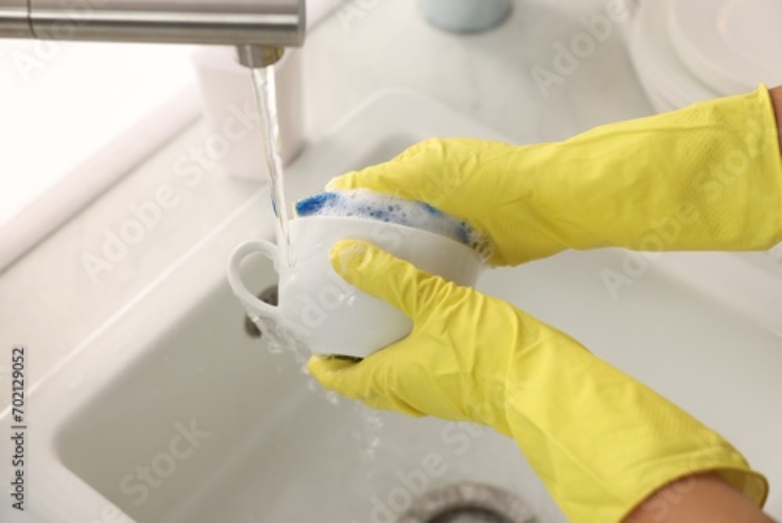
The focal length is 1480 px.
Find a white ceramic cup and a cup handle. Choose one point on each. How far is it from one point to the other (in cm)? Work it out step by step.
White ceramic cup: pixel (332, 295), depth ≈ 75.2 cm
Cup handle: pixel (240, 284), depth ≈ 76.6 cm
Gap across the image ≈ 4.8 cm
Depth gap = 76.6 - 75.2 = 1.4 cm
Straight-line distance = √(gap across the image² + depth gap²) = √(4.8² + 1.4²) = 5.0 cm
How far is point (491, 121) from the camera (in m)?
1.000
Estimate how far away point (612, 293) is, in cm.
94.0
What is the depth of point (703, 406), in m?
0.914
